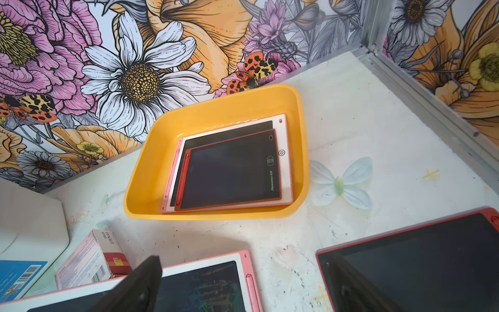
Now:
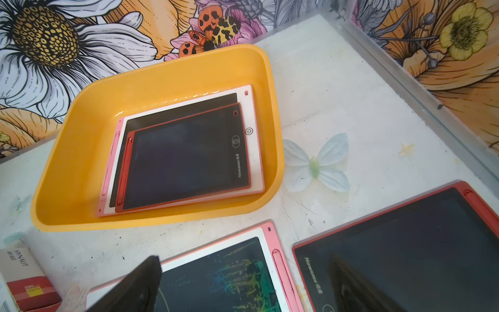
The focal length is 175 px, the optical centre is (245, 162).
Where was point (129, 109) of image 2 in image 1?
[187, 131]
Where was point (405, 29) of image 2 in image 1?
[434, 62]
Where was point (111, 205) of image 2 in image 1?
[171, 205]
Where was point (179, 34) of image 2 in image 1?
[228, 74]
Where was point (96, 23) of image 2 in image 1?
[172, 71]
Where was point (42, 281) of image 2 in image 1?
[121, 256]
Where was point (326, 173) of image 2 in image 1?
[350, 191]
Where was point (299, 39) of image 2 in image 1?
[329, 73]
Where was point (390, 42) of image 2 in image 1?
[421, 72]
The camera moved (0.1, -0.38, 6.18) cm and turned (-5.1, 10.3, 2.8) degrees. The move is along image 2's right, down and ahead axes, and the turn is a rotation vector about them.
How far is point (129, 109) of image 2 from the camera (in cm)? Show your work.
Match in image 1: (187, 131)
Lens distortion: small
Without the rotation = (187, 131) rotated by (5.1, -10.3, -2.8) degrees = (146, 115)
Shift in x = 146 - 129 = 17 px
Pixels from centre = 146 - 245 = -99 px
Depth = (focal length · move right - pixels from centre · move ahead) / shift = (175 · 0.1 - (-99) · 6.18) / 17 = (17.5 - (-611.82)) / 17 = 629.32 / 17 = 37.0 cm
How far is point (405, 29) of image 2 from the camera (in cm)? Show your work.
Match in image 1: (434, 62)
Lens distortion: small, but non-square pixels can throw off triangulation
Depth ≈ 30.9 cm
